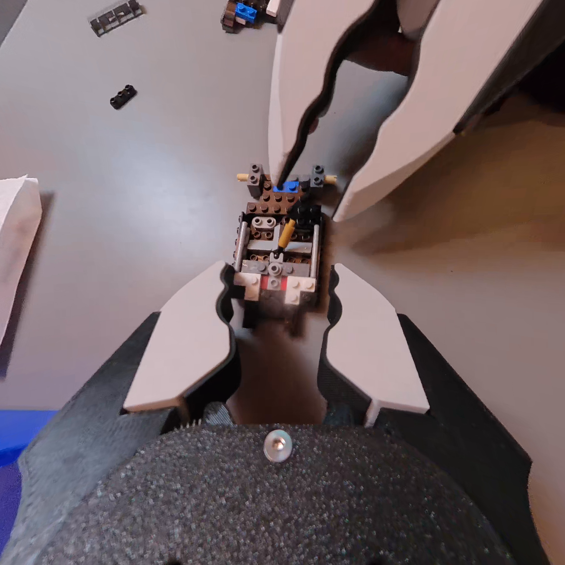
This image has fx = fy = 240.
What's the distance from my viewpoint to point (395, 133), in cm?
9.4 cm
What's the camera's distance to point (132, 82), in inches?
7.9 in
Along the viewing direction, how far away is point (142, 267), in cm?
16.3 cm
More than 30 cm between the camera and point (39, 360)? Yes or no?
no
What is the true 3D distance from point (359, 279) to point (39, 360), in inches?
8.2 in
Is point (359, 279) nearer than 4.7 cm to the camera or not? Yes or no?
no
